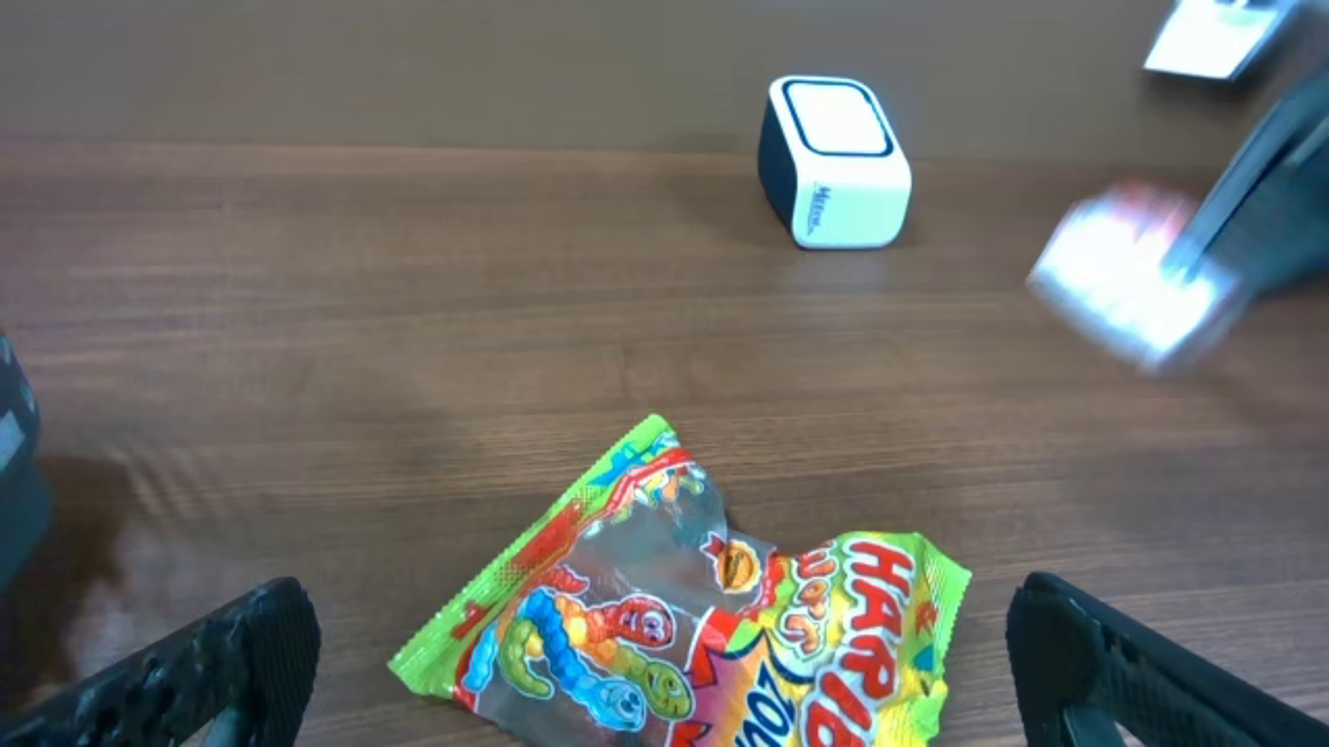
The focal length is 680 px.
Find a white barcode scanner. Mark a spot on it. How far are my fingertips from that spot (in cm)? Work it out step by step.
Where the fingertips would meet: pixel (661, 613), depth ≈ 9.5 cm
White barcode scanner: pixel (833, 167), depth ≈ 46.6 cm
Forward = object depth − fingertip depth = 46.6 − 9.5 = 37.1 cm
Right of the fingertips ≈ 11.6 cm
Down from the fingertips ≈ -17.8 cm
Distance = √(forward² + right² + down²) = √(37.1² + 11.6² + (-17.8)²) = 42.8 cm
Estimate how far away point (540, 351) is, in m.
0.374
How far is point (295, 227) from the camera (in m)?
0.448
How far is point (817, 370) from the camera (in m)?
0.388
